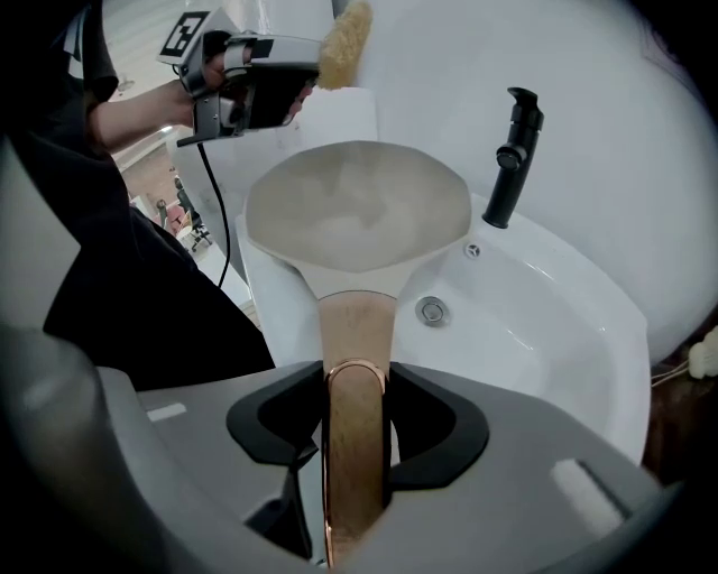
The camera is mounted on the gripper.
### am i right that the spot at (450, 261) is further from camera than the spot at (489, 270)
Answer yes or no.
Yes

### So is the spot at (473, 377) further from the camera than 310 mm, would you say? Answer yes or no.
No

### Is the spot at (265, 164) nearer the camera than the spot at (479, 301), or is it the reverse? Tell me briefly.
Pretty sure it's the spot at (479, 301).

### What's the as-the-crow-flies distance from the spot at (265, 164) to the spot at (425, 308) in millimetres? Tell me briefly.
Approximately 432 mm.

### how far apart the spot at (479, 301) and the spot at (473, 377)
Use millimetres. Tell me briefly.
Estimated: 114 mm.

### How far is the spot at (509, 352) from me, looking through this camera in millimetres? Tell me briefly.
182 mm.

